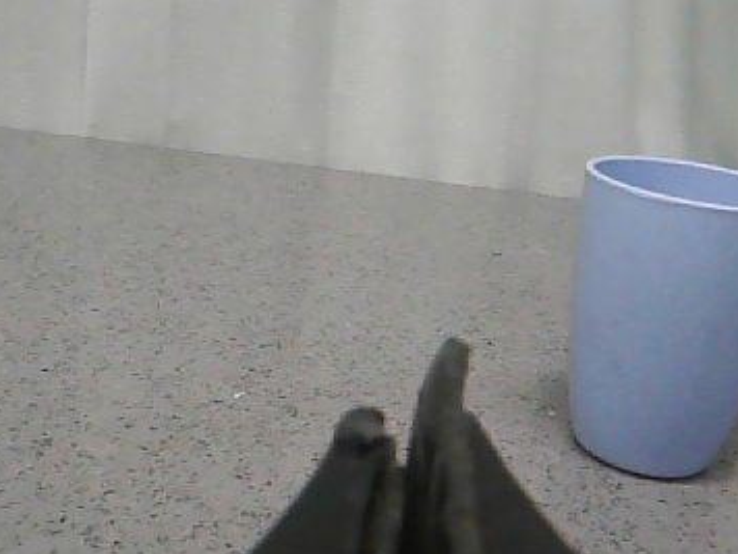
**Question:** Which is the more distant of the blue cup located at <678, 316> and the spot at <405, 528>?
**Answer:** The blue cup located at <678, 316>

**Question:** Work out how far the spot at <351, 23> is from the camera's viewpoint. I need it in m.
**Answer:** 0.752 m

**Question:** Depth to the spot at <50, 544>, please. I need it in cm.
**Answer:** 29.2 cm

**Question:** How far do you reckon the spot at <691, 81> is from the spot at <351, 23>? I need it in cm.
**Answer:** 26.1 cm

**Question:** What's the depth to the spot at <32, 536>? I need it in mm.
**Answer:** 295 mm

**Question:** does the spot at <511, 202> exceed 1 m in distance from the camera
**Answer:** No

